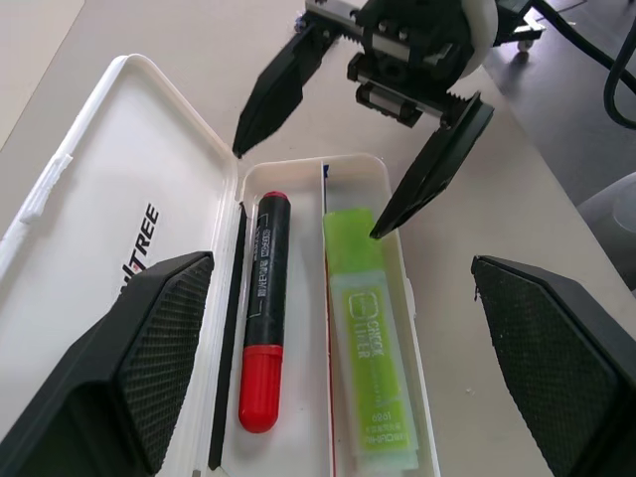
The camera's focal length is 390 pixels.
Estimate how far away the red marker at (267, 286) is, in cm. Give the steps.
True size ~ 12.4 cm
Endpoints: (257, 433), (275, 191)
Size in pixels = sqrt((275 - 257)**2 + (433 - 191)**2) = 243 px
Distance = focal length * true size / size in pixels = 390 * 12.4 / 243 = 19.9 cm
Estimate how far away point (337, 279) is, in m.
0.18
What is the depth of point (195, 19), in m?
0.40
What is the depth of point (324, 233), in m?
0.20
